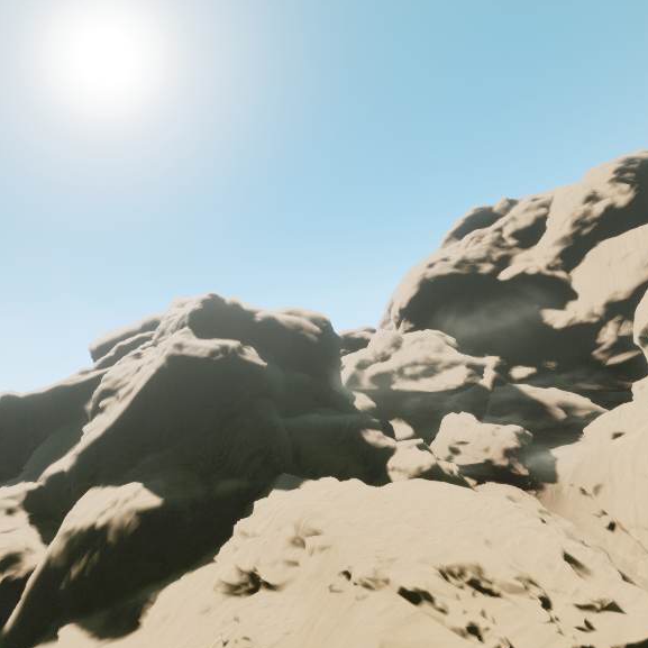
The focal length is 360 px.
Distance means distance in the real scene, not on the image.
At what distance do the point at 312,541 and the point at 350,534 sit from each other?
261cm

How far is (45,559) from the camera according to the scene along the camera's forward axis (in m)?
29.1

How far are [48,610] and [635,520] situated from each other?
2126 inches

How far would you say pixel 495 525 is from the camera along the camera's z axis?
2720 cm

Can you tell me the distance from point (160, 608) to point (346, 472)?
2494 centimetres

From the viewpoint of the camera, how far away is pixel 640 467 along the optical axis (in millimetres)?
41396

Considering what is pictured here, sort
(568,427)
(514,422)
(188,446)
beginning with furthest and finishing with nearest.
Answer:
(514,422) > (568,427) > (188,446)

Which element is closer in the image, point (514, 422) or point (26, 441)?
point (26, 441)

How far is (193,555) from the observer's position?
105 feet

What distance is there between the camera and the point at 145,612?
25.5 meters

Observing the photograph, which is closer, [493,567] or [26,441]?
[493,567]

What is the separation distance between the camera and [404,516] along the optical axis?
2866 centimetres

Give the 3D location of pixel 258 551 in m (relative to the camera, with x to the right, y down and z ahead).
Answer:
(-4.48, 15.71, 24.68)

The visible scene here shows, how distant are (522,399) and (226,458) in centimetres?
6562

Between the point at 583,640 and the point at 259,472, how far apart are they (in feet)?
97.8

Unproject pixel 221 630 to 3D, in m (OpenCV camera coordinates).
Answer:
(-5.63, 16.93, 19.82)

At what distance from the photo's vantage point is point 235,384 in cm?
4664

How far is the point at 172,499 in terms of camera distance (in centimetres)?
3337

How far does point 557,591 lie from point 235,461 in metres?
30.8

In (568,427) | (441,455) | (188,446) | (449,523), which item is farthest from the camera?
(568,427)

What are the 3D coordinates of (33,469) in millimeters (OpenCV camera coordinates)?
(-33826, 17135, 41576)

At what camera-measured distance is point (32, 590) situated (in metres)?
27.8

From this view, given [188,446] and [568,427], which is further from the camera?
[568,427]
